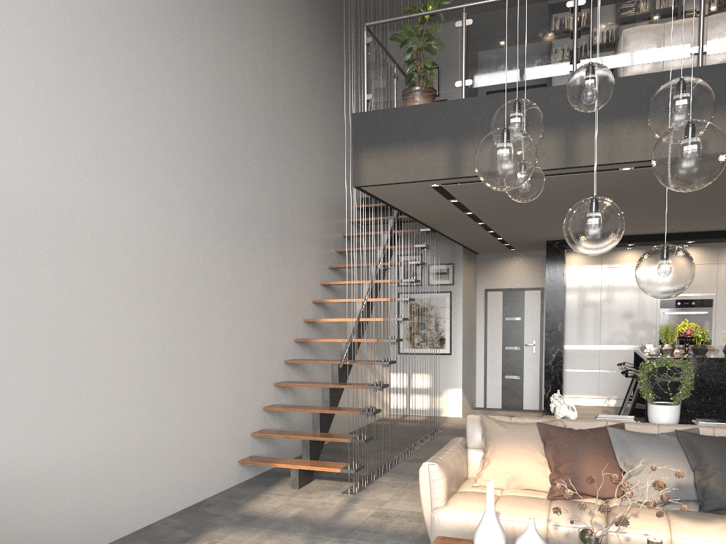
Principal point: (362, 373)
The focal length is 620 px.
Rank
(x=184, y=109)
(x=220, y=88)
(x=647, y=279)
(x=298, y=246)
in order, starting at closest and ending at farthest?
(x=647, y=279) < (x=184, y=109) < (x=220, y=88) < (x=298, y=246)

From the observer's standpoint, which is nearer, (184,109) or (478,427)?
(478,427)

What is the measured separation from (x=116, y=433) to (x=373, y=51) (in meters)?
3.67

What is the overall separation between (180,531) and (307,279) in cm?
351

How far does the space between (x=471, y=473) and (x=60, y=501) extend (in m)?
2.77

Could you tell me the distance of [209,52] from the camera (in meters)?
5.27

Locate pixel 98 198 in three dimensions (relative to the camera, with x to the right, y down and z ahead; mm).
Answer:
(-1764, -1162, 4133)

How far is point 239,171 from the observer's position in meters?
5.75

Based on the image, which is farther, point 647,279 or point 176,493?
point 176,493

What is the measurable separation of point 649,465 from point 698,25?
3.11 meters

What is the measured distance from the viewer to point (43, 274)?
3738 mm

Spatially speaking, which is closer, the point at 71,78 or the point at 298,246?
the point at 71,78

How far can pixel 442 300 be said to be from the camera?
9675 mm

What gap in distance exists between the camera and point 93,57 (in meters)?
4.07

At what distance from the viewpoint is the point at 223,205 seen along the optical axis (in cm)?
552

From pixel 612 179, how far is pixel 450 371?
16.4 feet

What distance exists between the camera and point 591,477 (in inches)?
104

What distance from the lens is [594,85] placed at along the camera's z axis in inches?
86.2

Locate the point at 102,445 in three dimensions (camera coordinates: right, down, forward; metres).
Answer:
(-1.77, 0.50, 4.22)

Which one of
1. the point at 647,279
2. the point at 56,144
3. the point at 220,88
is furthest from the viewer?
the point at 220,88

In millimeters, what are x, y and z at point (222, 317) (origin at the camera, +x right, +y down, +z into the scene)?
(-1251, -494, 5542)

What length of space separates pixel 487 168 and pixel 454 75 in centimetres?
306

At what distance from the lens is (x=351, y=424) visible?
28.0ft
